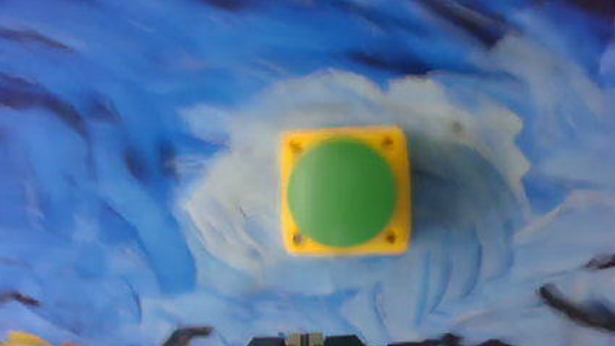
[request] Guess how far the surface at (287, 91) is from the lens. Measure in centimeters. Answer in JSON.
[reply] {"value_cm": 42.9}
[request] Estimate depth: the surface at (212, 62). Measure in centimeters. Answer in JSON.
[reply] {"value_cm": 43.7}
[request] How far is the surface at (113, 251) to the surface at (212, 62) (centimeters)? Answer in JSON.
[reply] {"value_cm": 14.5}
